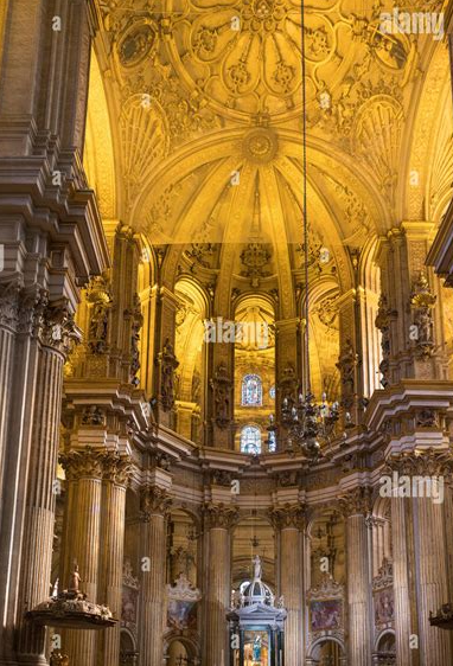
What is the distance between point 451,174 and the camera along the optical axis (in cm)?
2939

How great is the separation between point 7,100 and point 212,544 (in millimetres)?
17425

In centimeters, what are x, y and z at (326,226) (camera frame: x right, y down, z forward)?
(347, -367, 3300)

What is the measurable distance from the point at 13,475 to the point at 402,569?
43.2 ft

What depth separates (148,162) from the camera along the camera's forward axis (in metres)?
30.4

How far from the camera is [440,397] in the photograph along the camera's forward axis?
2578cm

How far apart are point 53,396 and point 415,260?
1440 cm

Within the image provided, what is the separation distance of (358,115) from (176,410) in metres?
12.4

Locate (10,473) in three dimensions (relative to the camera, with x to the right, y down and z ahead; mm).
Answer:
(-3681, 2390, 16131)

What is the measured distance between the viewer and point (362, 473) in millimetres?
29080

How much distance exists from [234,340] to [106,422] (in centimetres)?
888

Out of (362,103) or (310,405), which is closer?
(310,405)

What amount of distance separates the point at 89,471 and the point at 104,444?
2.78 feet

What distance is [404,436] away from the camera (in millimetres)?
26051

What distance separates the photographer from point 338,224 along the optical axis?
32.7 meters

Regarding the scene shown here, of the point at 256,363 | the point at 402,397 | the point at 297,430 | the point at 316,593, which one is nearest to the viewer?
the point at 297,430

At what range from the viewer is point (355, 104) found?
30075 mm

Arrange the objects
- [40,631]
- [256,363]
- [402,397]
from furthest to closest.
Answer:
[256,363]
[402,397]
[40,631]

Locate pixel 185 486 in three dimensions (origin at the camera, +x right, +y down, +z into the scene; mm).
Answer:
(-1346, 5049, 31115)

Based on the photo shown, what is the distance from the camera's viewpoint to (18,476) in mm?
16221

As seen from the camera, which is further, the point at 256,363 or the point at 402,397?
the point at 256,363

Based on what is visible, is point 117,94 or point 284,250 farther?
point 284,250

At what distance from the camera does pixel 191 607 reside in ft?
99.4
